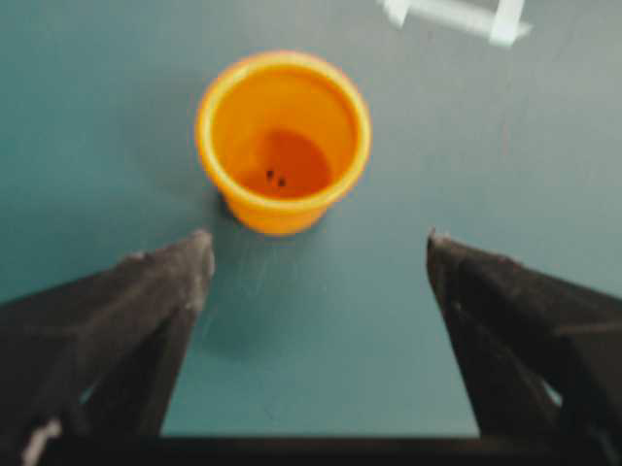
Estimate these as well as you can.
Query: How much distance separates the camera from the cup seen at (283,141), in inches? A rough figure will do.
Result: ~11 inches
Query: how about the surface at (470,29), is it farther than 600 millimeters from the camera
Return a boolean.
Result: false
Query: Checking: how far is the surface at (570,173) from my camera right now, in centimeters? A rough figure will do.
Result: ~30 centimeters
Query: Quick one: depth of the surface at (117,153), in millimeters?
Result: ~284 millimeters
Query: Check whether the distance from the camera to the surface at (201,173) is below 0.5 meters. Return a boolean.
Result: true
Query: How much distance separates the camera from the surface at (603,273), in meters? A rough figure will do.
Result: ~0.29 meters
